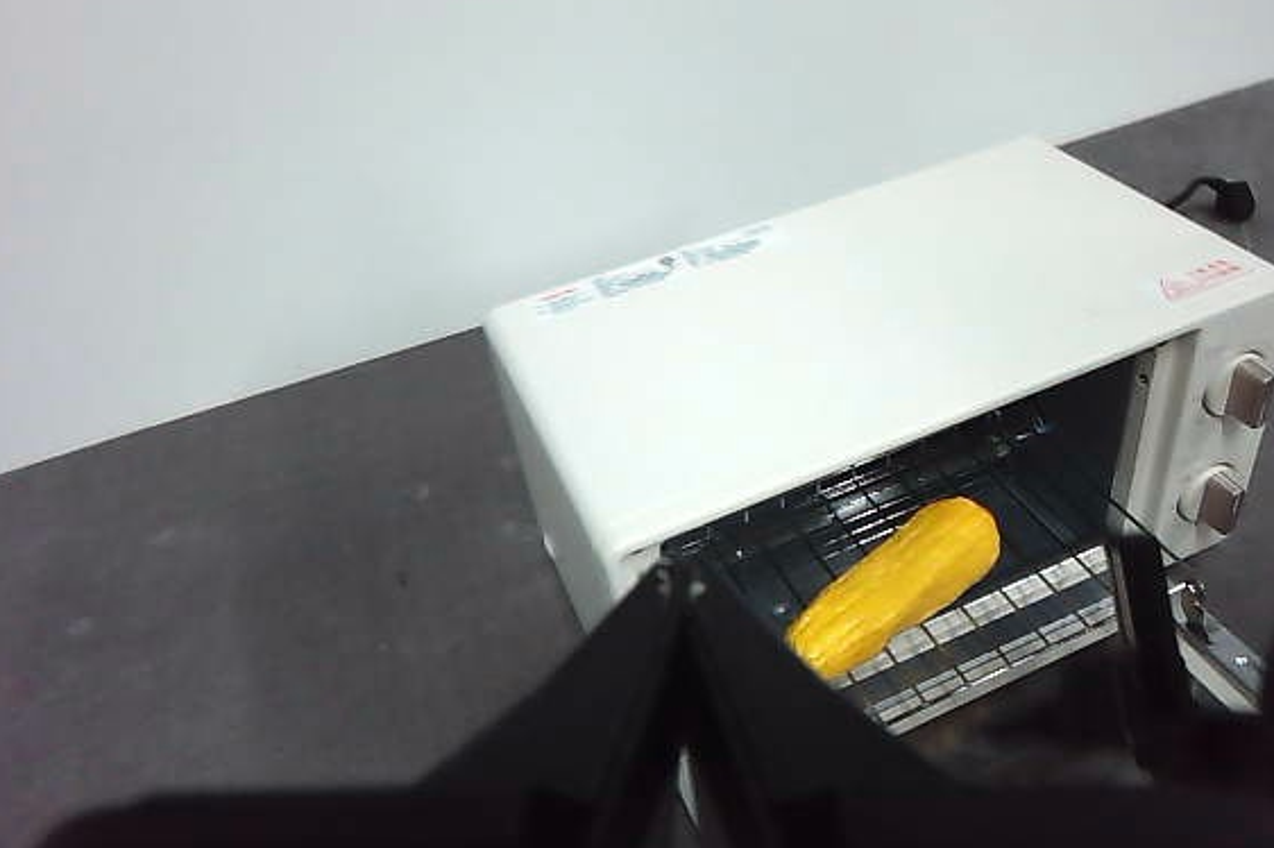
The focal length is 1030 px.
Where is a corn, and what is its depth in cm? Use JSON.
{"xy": [896, 581], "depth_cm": 48.3}
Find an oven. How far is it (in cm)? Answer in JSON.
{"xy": [846, 323], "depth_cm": 50.1}
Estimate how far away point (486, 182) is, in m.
0.840
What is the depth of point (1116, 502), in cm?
54.6
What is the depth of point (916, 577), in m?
0.486
